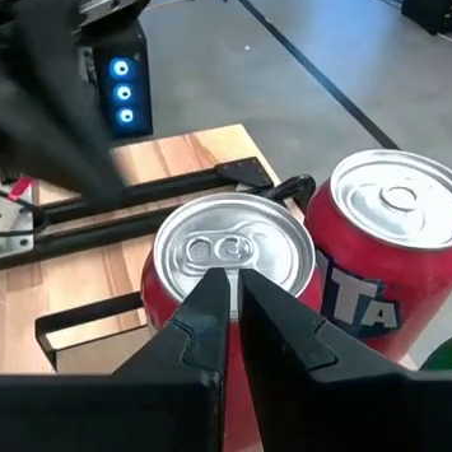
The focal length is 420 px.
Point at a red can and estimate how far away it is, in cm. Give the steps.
Position in the image: (395, 214)
Opposite edges: (317, 190), (451, 291)
Span in the image = √((451 − 317)² + (291 − 190)²) = 168 px
Real span ≈ 6.1 cm
Distance from the camera = focal length × real span ÷ span in the image = 420 × 6.1 ÷ 168 = 15.2 cm
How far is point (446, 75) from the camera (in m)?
2.433
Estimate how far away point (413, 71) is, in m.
2.467
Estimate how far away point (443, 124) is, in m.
2.091
